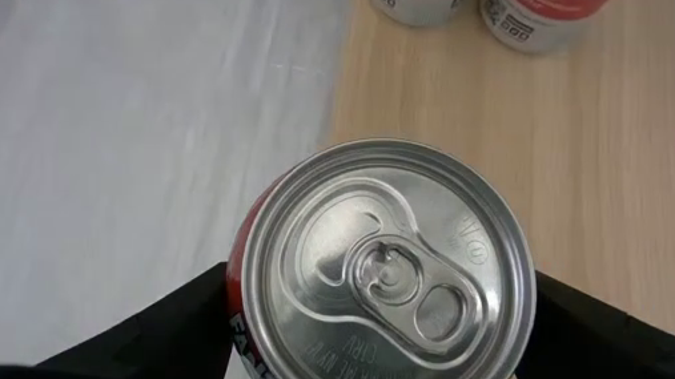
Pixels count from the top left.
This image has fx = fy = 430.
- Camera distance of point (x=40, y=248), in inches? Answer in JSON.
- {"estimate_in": 9.3}
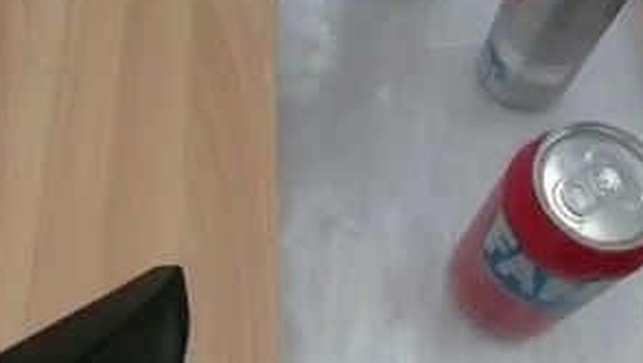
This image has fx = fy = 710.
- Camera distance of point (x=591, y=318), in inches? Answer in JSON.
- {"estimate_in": 14.6}
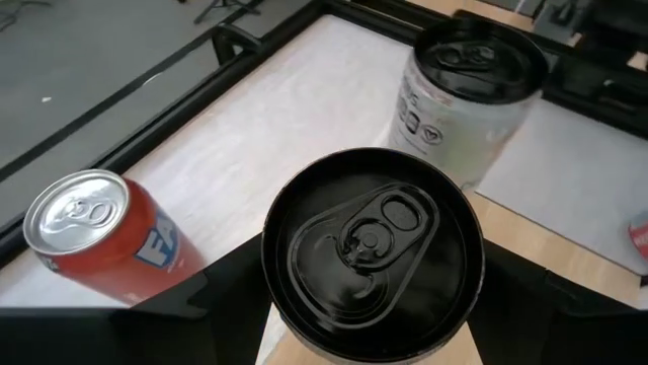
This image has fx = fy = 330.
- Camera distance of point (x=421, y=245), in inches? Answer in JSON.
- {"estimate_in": 3.4}
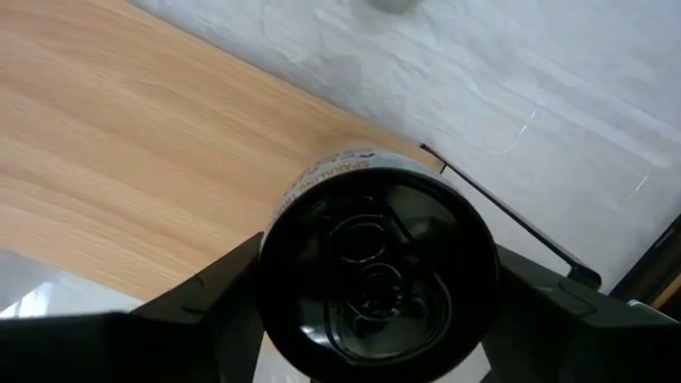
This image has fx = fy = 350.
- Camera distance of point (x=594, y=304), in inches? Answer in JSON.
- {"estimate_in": 2.6}
